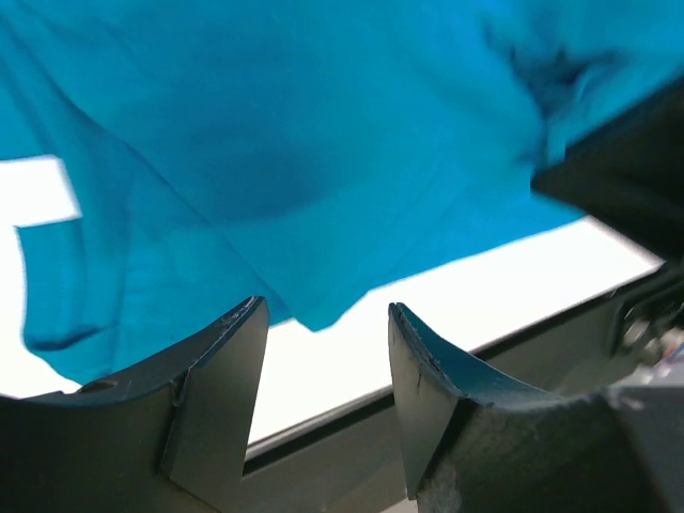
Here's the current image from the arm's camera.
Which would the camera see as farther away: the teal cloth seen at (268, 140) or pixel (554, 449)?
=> the teal cloth seen at (268, 140)
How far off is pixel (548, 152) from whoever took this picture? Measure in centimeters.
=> 26.0 centimeters
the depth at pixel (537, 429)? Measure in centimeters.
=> 4.3 centimeters
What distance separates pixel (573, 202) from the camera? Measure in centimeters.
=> 20.2 centimeters
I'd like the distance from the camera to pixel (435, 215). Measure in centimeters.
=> 25.2 centimeters
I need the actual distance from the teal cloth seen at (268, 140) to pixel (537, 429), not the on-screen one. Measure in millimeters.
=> 173 millimeters
